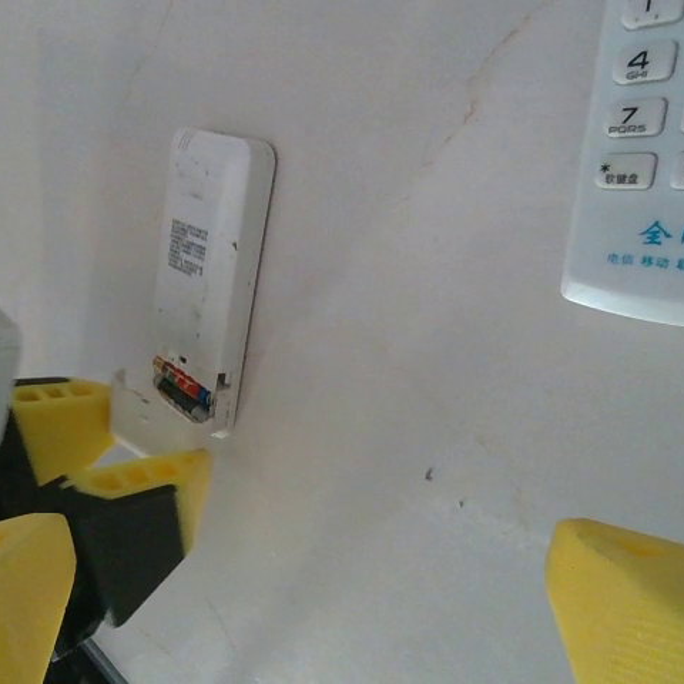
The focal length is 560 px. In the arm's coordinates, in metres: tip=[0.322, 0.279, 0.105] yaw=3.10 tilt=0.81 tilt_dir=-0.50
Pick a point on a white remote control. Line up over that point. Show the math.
White remote control: pixel (664, 248)
Going straight down, the gripper lands at: (526, 428)
Error right in the image ≈ 0.035 m
Error up in the image ≈ 0.049 m
Image right, in the arm's axes = (cos(yaw), sin(yaw)) = (cos(3.10), sin(3.10)) = (-0.999, 0.042)
Image up, in the arm's axes = (-sin(yaw), cos(yaw)) = (-0.042, -0.999)
Move = error right × image right + error up × image up = 0.035 × (-0.999, 0.042) + 0.049 × (-0.042, -0.999) = (-0.037, -0.047) m
Goal = tip + move = (0.322, 0.279) + (-0.037, -0.047) = (0.285, 0.232) m
Distance to move = √((-0.037)² + (-0.047)²) = 0.060 m
Lined up already (within 0.02 m)? 0.060 ≥ 0.02, so no
